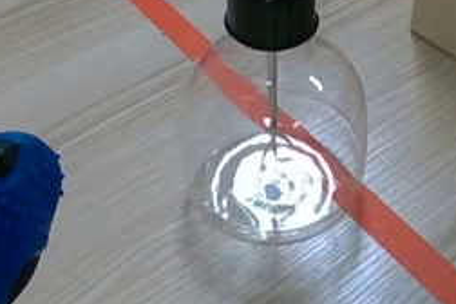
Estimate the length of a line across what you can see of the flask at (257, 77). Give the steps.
Real size ~ 7.7 cm
Edges: (190, 77), (357, 77)
Apparent size = 357 - 190 = 167 px
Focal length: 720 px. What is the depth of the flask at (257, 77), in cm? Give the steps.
Distance from the camera = focal length * real size / apparent size = 720 * 7.7 / 167 = 33.2 cm
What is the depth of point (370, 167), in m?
0.393
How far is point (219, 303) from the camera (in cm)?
34.0
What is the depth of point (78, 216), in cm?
37.4
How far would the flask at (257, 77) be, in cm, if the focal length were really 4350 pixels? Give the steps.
Distance from the camera = focal length * real size / apparent size = 4350 * 7.7 / 167 = 200.6 cm
